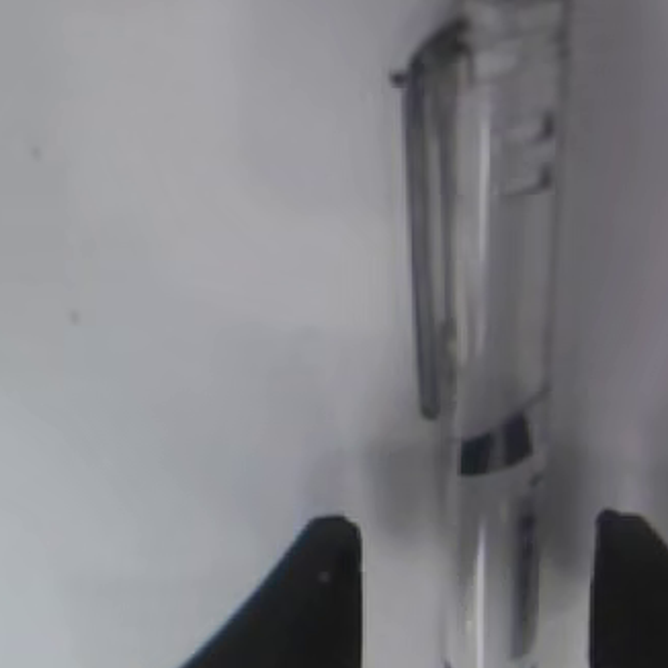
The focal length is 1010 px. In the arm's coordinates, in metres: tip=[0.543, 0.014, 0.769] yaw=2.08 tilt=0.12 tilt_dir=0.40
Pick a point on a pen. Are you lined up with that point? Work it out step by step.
Pen: at (496, 382)
Spot straight below the gripper: (476, 591)
Error right in the picture ≈ 0.001 m
Error up in the picture ≈ 0.030 m
Picture right, in the arm's axes = (cos(yaw), sin(yaw)) = (cos(2.08), sin(2.08)) = (-0.487, 0.873)
Picture up, in the arm's axes = (-sin(yaw), cos(yaw)) = (-0.873, -0.487)
Move = error right · picture right + error up · picture up = 0.001 · (-0.487, 0.873) + 0.030 · (-0.873, -0.487) = (-0.027, -0.014) m
Target = tip + move = (0.543, 0.014) + (-0.027, -0.014) = (0.516, 0.000) m
Distance to move = √((-0.027)² + (-0.014)²) = 0.030 m
Lined up (within 0.02 m)? 0.030 ≥ 0.02, so no
